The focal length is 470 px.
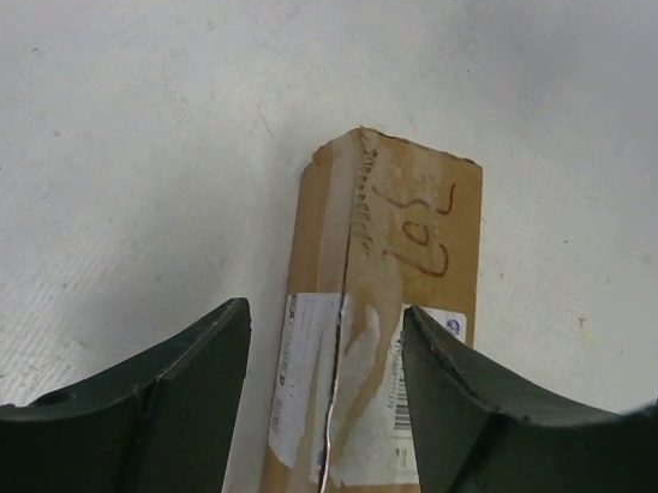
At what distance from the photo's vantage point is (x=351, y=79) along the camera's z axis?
0.963ft

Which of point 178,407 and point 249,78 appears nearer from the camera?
point 178,407

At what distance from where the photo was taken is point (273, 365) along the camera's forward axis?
251 mm

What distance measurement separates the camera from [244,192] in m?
0.257

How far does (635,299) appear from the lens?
14.83 inches

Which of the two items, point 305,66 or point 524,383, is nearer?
point 524,383

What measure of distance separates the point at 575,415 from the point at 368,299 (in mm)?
133

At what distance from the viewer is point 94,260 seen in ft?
0.734

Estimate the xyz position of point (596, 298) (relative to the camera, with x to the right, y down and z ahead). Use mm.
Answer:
(207, 40, 358)

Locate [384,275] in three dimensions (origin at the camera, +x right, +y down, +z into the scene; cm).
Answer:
(2.4, 1.3, 20.3)

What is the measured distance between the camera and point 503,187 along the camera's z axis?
333 millimetres

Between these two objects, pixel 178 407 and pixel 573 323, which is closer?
pixel 178 407

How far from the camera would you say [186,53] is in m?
0.255

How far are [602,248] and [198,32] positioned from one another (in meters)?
0.329

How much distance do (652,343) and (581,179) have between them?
0.150 metres

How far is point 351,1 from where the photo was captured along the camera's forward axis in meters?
0.301

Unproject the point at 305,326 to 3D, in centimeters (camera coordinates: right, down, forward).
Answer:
(-1.1, 3.7, 21.6)

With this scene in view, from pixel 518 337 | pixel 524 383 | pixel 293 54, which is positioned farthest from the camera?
pixel 518 337

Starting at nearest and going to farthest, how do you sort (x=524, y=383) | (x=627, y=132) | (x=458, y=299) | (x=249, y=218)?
(x=524, y=383)
(x=458, y=299)
(x=249, y=218)
(x=627, y=132)

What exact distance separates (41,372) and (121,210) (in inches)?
3.20

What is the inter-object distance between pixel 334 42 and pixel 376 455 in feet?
0.770

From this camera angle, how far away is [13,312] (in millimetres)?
208

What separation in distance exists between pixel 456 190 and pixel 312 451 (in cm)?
13.3
